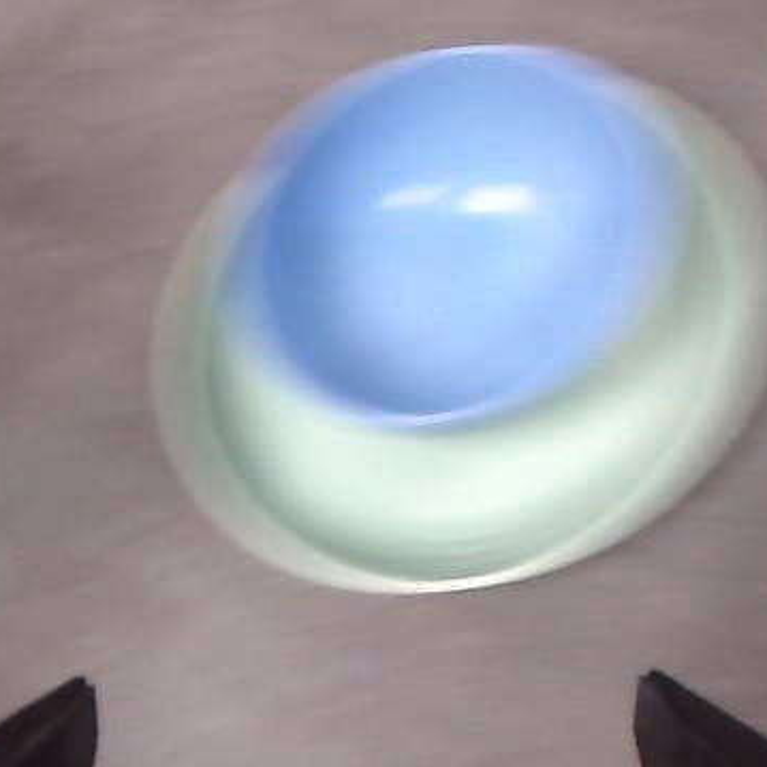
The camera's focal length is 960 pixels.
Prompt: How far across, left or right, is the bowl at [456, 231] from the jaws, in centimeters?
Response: Right: 3.4 cm

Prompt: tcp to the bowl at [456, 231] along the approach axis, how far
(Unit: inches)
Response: 10.8 in

